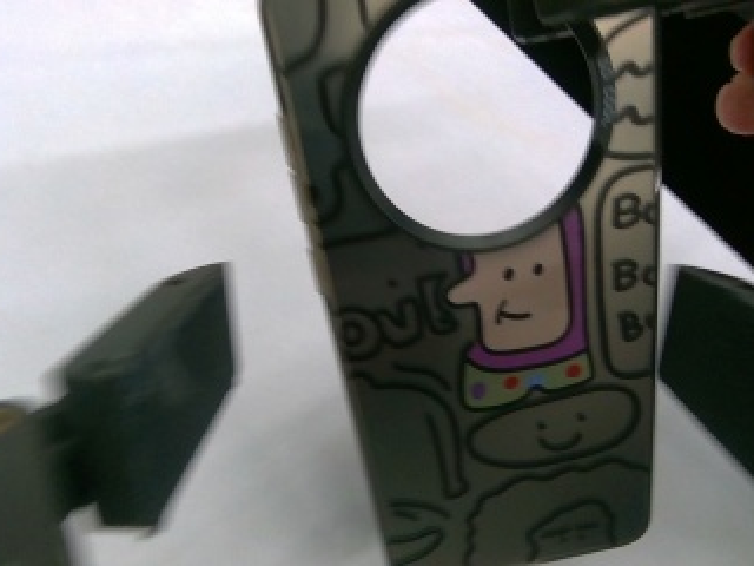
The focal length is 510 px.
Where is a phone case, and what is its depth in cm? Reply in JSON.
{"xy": [491, 324], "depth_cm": 12.1}
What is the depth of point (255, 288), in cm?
22.3
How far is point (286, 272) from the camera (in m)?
0.23
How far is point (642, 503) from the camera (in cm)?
14.5
